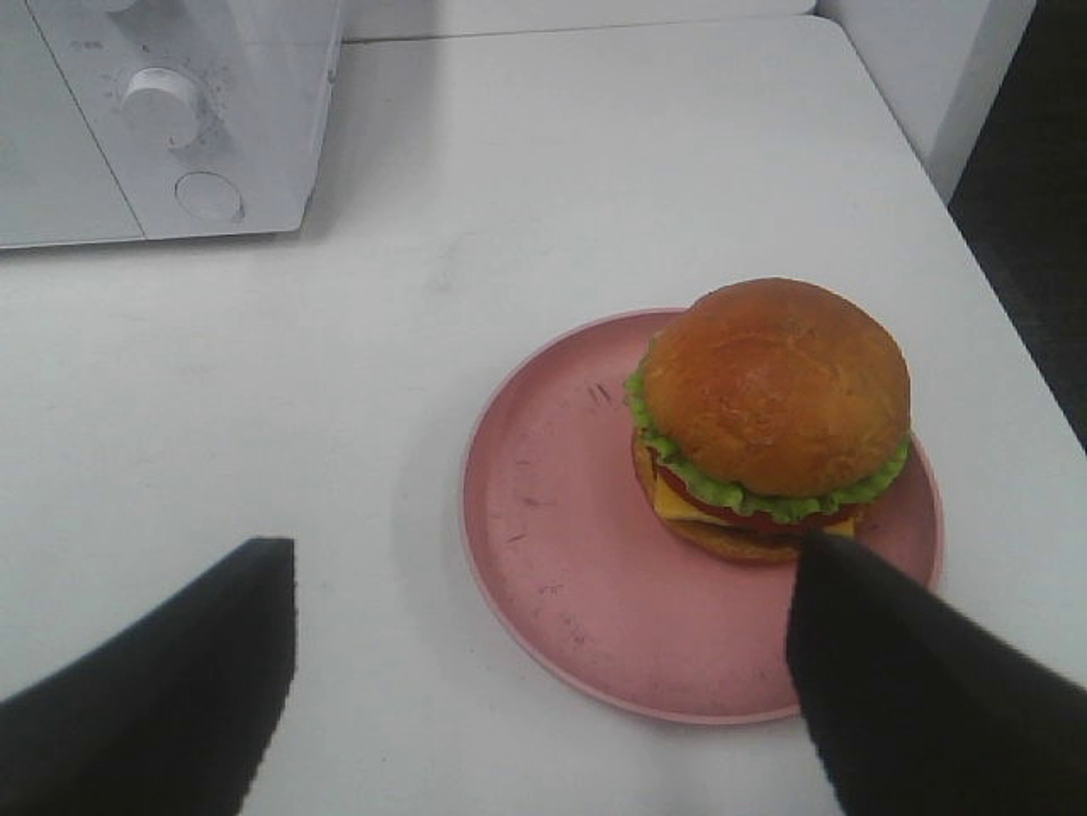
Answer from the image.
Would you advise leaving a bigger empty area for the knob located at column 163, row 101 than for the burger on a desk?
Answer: no
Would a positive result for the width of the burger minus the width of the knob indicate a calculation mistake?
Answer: no
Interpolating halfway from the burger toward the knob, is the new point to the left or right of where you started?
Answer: left
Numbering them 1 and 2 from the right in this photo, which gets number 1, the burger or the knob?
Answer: the burger
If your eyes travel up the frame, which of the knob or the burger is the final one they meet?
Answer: the knob
